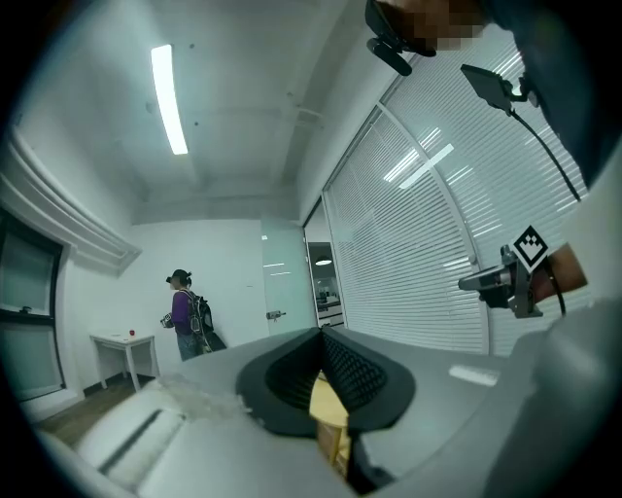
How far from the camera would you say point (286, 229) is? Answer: Estimated at 84.6 in.
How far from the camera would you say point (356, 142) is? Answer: Estimated at 41.9 in.
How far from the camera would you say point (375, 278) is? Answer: Estimated at 39.8 in.
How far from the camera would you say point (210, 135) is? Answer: Estimated at 60.2 in.
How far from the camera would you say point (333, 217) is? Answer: Estimated at 60.4 in.
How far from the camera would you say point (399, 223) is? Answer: Estimated at 31.9 in.
